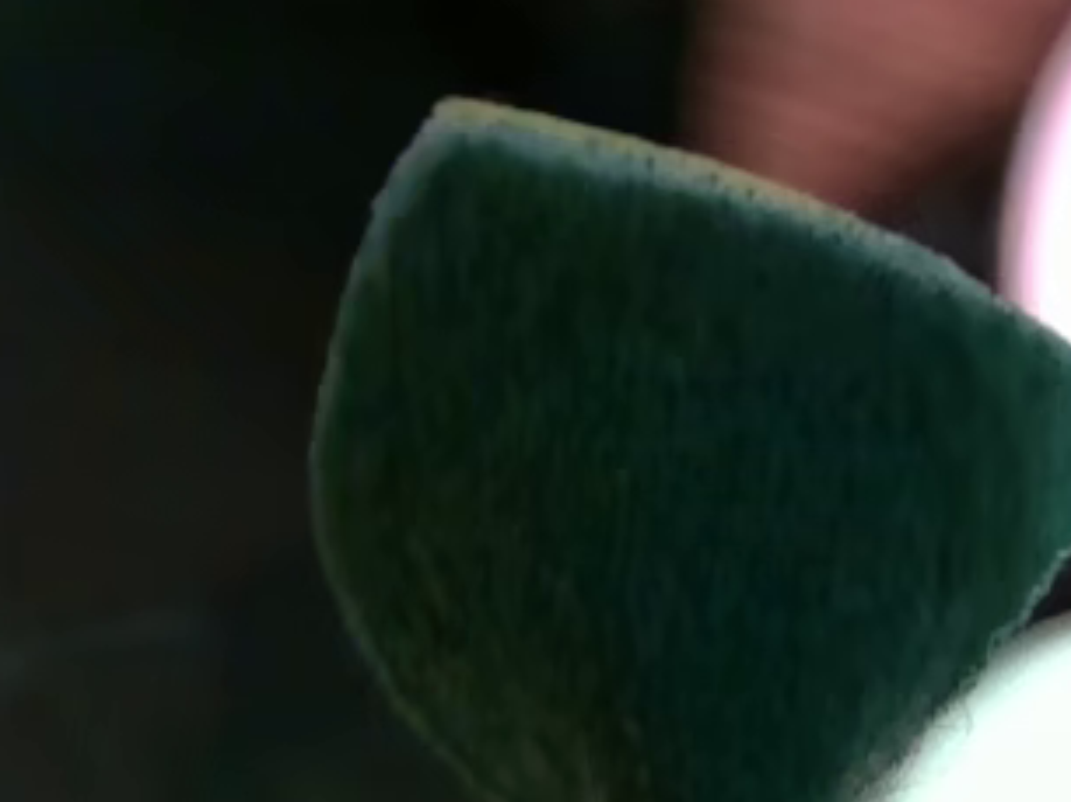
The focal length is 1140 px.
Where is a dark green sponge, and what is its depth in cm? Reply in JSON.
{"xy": [722, 467], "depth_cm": 8.8}
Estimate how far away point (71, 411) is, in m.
0.223
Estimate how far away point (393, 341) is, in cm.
9.4
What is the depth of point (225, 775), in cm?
22.9
